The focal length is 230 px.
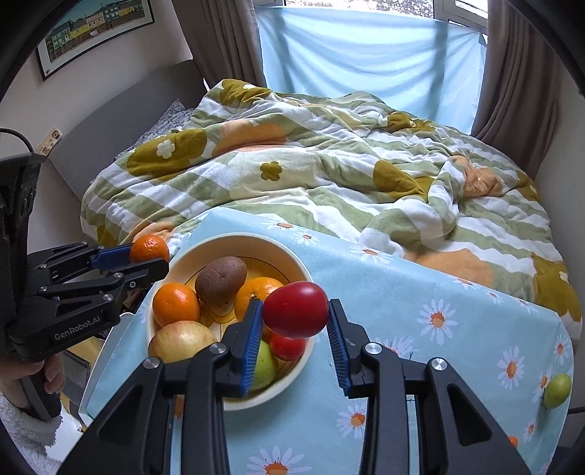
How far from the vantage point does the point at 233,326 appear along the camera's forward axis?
0.095 metres

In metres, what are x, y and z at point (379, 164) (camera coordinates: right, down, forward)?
(0.241, -0.237, 0.564)

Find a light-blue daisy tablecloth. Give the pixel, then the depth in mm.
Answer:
(421, 292), 233 mm

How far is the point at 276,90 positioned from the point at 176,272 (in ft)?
4.831

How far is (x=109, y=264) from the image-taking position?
0.149 meters

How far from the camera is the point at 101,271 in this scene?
0.480 ft

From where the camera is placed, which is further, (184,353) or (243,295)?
(243,295)

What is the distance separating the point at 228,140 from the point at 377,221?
576mm

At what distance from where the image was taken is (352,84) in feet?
3.362

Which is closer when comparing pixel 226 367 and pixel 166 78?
pixel 226 367

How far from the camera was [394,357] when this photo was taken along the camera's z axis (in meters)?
0.072

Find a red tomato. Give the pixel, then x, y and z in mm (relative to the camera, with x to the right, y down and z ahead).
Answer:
[294, 309], at (1, 28, 105)

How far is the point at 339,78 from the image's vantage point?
1025 mm

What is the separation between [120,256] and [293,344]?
17.3cm

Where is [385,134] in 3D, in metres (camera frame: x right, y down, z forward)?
(0.382, -0.474, 0.778)

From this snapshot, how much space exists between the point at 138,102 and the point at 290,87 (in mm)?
948

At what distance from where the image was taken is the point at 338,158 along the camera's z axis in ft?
2.028

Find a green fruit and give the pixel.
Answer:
[557, 390]

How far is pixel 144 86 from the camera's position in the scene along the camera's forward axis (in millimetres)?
791

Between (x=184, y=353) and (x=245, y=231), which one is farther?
(x=245, y=231)
